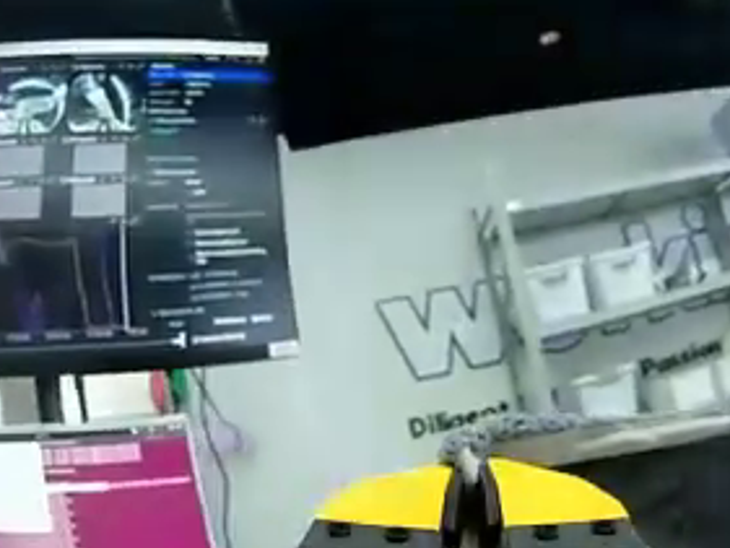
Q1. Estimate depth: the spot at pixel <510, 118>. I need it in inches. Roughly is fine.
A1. Approximately 122 inches.

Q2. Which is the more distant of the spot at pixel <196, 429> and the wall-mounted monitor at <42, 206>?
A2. The spot at pixel <196, 429>.

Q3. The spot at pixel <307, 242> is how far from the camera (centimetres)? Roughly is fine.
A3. Approximately 296 centimetres.

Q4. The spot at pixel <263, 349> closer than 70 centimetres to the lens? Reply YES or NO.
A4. YES.

